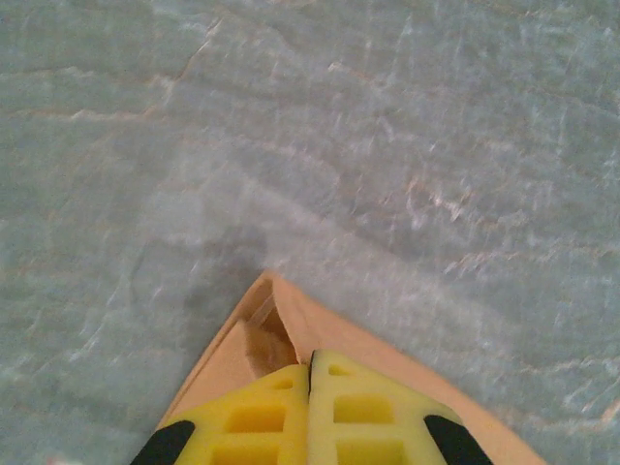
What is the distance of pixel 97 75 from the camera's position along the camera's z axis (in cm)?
19.1

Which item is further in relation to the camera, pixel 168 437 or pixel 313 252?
pixel 313 252

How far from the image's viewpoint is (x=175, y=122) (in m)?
0.20

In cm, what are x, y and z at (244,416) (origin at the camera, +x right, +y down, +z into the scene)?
(-1.1, 3.4, 7.0)

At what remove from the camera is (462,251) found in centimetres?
22.3

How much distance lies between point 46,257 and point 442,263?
0.687 ft

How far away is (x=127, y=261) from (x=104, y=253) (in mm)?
12

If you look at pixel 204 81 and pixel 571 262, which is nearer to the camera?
pixel 204 81

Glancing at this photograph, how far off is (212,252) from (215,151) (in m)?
0.05

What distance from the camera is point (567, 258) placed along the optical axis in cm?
23.5

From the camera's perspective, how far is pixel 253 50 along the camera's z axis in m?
0.21

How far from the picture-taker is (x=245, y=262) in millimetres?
201

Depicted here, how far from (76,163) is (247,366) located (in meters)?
0.13

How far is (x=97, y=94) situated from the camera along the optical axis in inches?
7.52

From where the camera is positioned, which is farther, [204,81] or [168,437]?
[204,81]

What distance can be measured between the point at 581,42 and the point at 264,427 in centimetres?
29.9

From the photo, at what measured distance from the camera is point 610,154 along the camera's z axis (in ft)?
0.80

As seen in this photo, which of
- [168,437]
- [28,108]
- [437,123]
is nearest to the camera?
[168,437]

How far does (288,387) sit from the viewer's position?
80mm

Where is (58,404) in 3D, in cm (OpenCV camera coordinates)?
(-12.0, 8.3, 18.3)

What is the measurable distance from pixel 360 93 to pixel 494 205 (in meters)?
0.10

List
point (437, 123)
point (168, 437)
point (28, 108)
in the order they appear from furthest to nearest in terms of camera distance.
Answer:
point (437, 123), point (28, 108), point (168, 437)

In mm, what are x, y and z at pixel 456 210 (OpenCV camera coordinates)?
(89, -13, 223)
